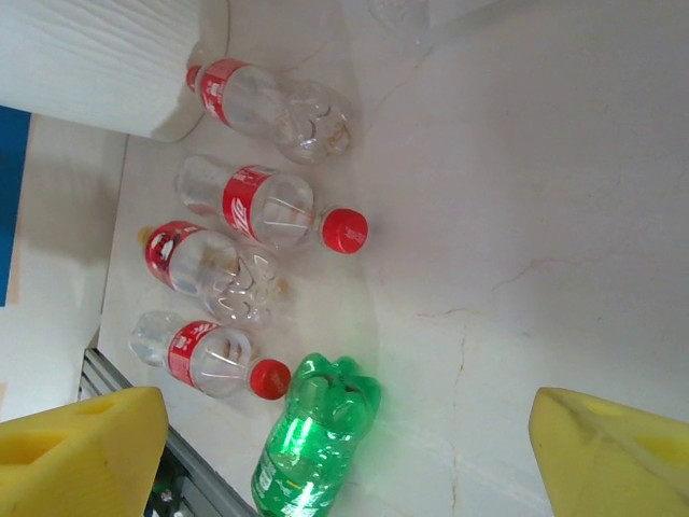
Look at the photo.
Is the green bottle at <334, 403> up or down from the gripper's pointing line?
Down.
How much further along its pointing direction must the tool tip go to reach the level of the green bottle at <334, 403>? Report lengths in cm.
12.9cm.
